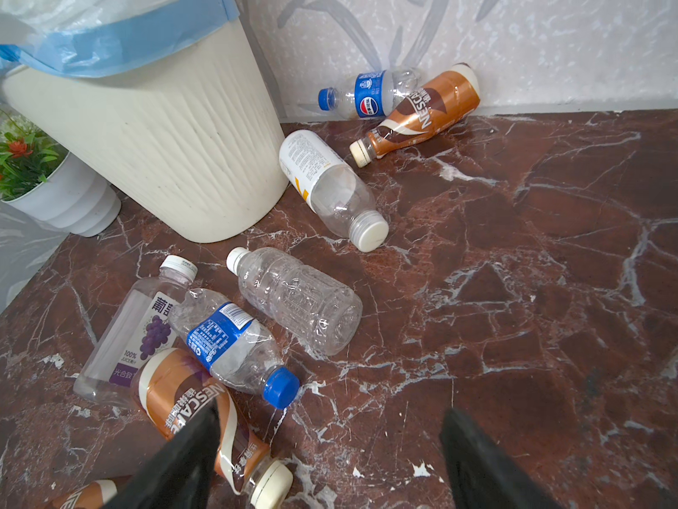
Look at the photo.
- Verify: the point at x=55, y=102 has smaller depth from the camera than the point at x=169, y=333. (Y/N)
- Y
- Of the point at x=384, y=252 and the brown-labelled bottle @ x=168, y=392, which lies nearer to the camera?
- the brown-labelled bottle @ x=168, y=392
- What's the depth of the point at x=544, y=291 in this frame?
- about 26.3 cm
- Is the point at x=421, y=265 more in the foreground than the point at x=490, y=494? (Y/N)
- N
